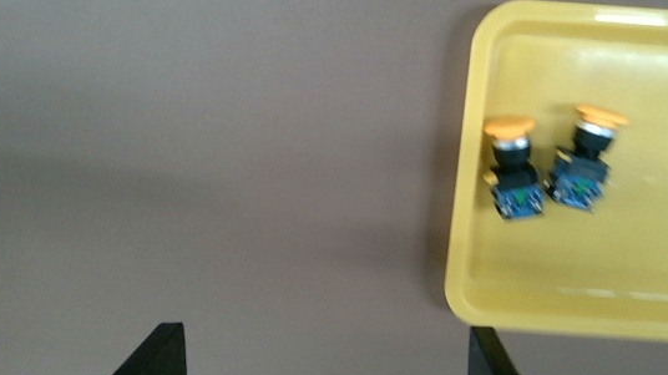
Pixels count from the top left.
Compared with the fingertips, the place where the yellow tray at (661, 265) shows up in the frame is higher.
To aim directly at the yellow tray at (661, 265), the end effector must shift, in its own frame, down.
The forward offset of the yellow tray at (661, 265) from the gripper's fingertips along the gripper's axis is 249 mm.
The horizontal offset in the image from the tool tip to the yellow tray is 275 mm right.
